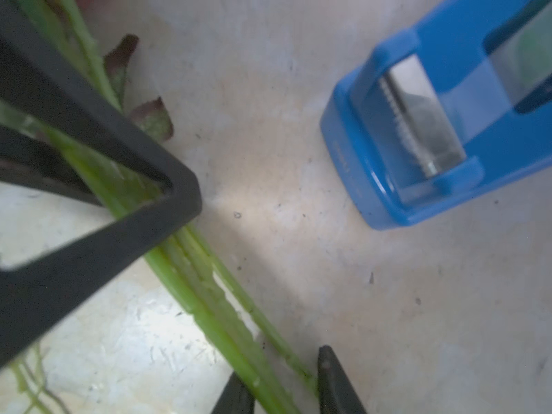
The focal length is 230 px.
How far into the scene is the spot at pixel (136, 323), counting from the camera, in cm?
~8.8 cm
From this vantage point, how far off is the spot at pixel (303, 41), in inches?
~3.3 in
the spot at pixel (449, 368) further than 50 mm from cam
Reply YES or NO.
YES
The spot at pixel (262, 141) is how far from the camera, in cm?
~8.4 cm
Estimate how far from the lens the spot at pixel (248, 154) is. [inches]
~3.3 in
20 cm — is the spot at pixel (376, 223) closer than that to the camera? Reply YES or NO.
YES
